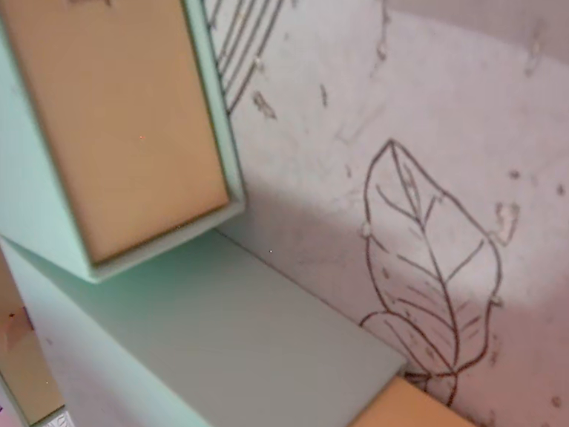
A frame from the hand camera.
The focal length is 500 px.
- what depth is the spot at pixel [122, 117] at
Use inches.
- The camera is 4.0 inches from the spot at pixel [122, 117].
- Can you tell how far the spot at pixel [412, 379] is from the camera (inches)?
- I'd say 3.9 inches.
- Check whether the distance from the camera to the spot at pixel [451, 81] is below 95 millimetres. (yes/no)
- yes
